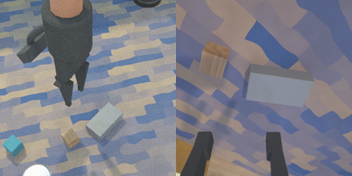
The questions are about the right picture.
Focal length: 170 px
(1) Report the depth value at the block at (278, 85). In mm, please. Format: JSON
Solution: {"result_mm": 216}
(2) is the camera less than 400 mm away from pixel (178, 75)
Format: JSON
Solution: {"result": true}
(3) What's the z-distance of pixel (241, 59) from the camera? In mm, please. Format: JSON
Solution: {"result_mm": 219}
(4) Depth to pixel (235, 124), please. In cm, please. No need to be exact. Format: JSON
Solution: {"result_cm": 29}
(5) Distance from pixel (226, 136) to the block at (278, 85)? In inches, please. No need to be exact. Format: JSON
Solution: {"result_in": 7}
